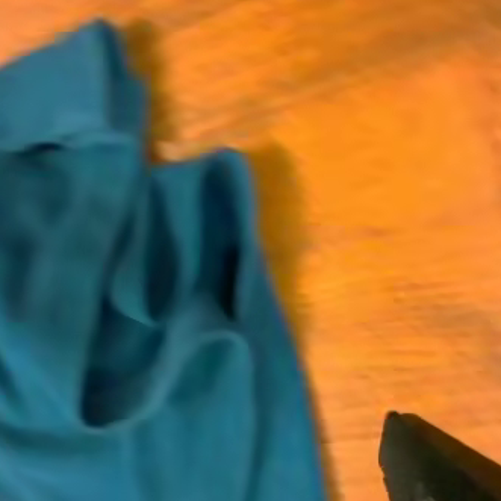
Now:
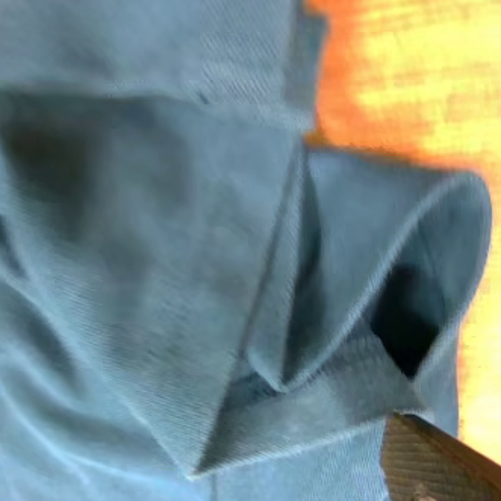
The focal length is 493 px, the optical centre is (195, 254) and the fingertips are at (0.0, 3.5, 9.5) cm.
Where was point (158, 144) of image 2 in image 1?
[49, 178]
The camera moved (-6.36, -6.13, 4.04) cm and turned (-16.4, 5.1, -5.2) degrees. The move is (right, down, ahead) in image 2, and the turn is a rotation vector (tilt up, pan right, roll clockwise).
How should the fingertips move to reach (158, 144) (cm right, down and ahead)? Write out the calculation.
In image 1: (49, 178)
Lens distortion: small
Corrected for the turn = (49, 178) rotated by (16.4, -5.1, 5.2) degrees = (-2, 0)
Shift in x = -2 - 158 = -160 px
Pixels from centre = -2 - 195 = -197 px
Depth = (focal length * move right - pixels from centre * move ahead) / shift = (493 * (-6.36) - (-197) * 4.04) / (-160) = (-3135.48 - (-795.88)) / (-160) = -2339.6 / (-160) = 14.6 cm
Right of the camera = (x - centre x) * depth / focal length = (158 - 195) * 14.6 / 493 = -1.1 cm
Down from the camera = (y - centre y) * depth / focal length = (144 - 254) * 14.6 / 493 = -3.3 cm
Offset = (right, down, depth) - fingertips = (-1.1, -3.3, 14.6) - (0.0, 3.5, 9.5) = (-1.1, -6.8, 5.1) cm
Between the fingers? no
